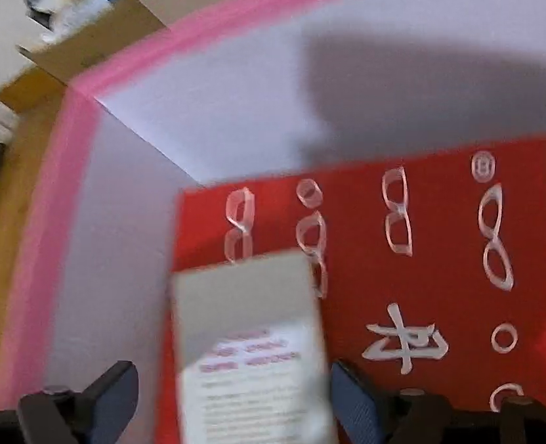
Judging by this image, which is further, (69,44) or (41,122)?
(41,122)

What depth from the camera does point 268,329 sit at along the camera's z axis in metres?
0.168

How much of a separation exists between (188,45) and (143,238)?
3.08 inches

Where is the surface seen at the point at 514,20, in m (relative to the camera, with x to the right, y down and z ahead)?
(0.085, -0.071, 0.146)

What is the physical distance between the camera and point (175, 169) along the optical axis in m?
0.222

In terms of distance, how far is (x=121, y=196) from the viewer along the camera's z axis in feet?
0.613

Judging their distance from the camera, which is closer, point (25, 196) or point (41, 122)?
point (25, 196)

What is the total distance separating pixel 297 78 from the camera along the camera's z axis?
18.0 centimetres

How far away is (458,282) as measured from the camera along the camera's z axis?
0.158 metres

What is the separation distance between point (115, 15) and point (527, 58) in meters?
0.657

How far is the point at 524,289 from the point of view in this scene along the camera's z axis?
5.83 inches

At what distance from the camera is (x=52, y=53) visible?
789mm

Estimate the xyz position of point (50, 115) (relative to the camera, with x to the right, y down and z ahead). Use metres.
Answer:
(-0.597, -0.299, 1.214)

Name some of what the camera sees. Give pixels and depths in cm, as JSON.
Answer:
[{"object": "pink box", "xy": [42, 279], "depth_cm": 14.6}, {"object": "red case", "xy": [501, 299], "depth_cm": 15.0}, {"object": "white box", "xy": [258, 384], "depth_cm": 16.2}]

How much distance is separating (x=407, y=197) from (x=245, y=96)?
7.4 centimetres

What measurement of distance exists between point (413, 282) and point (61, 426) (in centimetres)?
12.4

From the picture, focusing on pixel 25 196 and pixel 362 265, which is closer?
pixel 362 265

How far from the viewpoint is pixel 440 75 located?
172 millimetres
